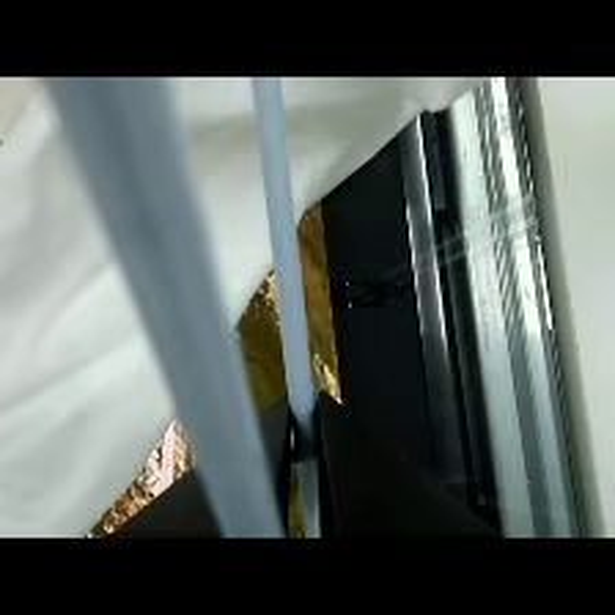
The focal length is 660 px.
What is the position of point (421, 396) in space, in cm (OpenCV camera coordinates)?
(6.2, 3.7, 30.7)

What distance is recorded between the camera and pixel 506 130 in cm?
31.2

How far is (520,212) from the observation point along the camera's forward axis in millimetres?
310

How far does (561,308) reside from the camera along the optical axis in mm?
307

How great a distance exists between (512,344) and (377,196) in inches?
3.70

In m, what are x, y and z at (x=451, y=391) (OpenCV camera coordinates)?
(0.077, 0.034, 0.307)

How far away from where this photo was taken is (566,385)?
0.308 meters

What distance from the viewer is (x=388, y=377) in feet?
1.004

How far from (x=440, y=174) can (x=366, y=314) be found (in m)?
0.076

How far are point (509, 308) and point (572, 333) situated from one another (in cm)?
3.0

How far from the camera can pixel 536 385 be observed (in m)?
0.309

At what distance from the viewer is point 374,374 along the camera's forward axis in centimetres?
30.6

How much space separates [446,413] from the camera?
0.306m

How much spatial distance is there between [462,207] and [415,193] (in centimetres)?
2.3

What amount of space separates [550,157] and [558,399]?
0.113m

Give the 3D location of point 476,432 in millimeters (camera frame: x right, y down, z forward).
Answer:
(88, 53, 307)

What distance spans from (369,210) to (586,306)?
0.109 meters

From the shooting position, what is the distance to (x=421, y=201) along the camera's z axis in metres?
0.311
